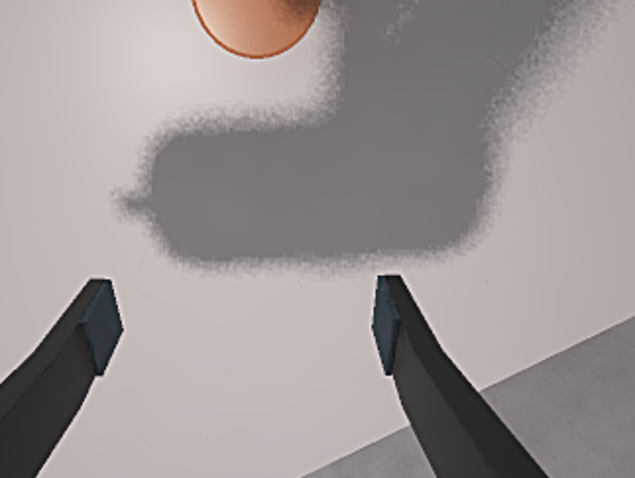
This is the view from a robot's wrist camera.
In this image, which is closer: point (173,201) or point (193,398)?
point (173,201)

Range to point (203,65) in inches?
5.7 in

Does the camera see point (10,357) at a greater distance than point (46,130)? (Y/N)
Y

How far into the scene is point (12,231), counting from the camera in inches?
6.3 in

Find the distance between point (455,111) and the camera. In inches, please.
6.5 in

Work out how far point (12,231) is from point (455,111). In inches, please.
6.9 in

